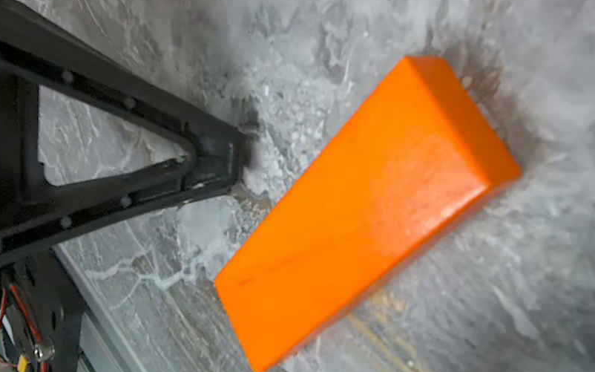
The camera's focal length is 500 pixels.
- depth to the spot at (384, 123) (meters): 0.096
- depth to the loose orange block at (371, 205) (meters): 0.102
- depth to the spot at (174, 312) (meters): 0.199
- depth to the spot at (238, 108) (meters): 0.153
